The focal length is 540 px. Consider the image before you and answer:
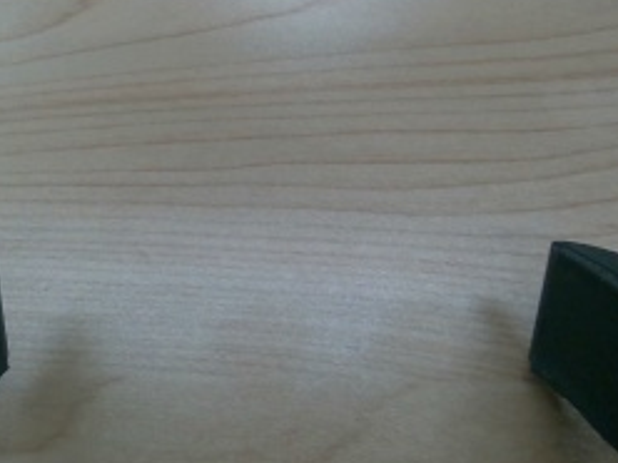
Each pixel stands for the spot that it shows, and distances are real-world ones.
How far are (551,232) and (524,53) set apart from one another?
0.045 metres

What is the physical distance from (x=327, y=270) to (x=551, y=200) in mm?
49

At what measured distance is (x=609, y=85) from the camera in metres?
0.132

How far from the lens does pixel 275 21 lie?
0.133 m

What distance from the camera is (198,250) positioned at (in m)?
0.109

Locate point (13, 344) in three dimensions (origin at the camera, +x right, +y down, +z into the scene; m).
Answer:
(-0.057, 0.022, 0.098)

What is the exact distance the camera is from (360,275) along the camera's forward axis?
110 millimetres

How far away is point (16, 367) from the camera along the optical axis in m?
0.097

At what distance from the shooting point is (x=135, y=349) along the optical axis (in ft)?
0.329

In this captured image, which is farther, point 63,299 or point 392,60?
point 392,60

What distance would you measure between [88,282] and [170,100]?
0.046 meters

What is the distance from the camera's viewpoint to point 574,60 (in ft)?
0.440

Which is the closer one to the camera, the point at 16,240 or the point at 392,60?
the point at 16,240

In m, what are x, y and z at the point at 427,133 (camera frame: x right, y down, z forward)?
(0.025, -0.022, 0.124)

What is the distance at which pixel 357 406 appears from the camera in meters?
0.100

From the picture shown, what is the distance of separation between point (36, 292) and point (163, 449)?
40 mm

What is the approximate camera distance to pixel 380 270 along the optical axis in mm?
111

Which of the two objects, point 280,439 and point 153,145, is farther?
point 153,145

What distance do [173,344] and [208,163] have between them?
1.58 inches

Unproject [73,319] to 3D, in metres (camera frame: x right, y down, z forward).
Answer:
(-0.046, 0.018, 0.101)

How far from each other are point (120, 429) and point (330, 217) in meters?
0.058
